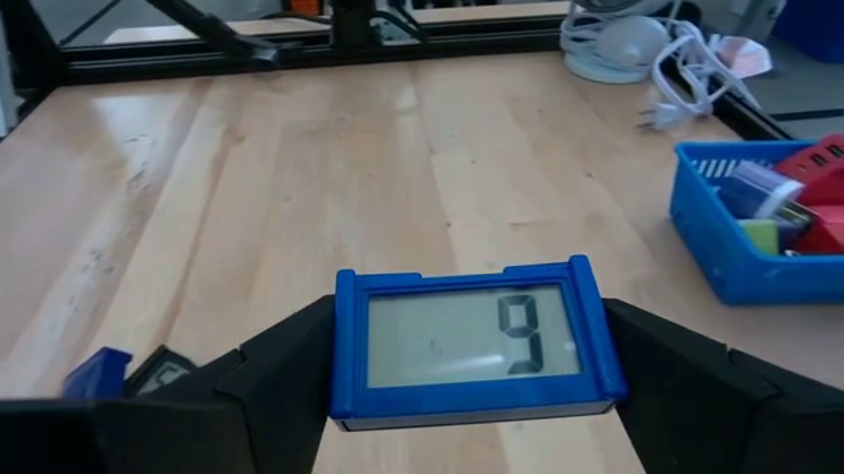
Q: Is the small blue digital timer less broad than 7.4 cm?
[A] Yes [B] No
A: A
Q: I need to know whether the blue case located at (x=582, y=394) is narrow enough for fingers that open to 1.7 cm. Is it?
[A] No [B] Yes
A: A
